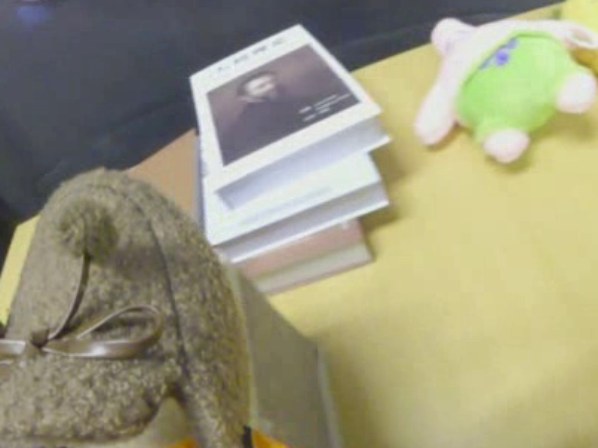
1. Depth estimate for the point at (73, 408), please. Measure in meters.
approx. 0.109 meters
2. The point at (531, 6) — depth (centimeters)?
approx. 76.1 centimeters
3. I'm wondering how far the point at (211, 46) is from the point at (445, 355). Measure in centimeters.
approx. 70.8 centimeters
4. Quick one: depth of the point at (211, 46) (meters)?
approx. 0.810 meters
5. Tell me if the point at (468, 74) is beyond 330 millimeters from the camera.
yes
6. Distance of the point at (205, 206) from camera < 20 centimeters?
no
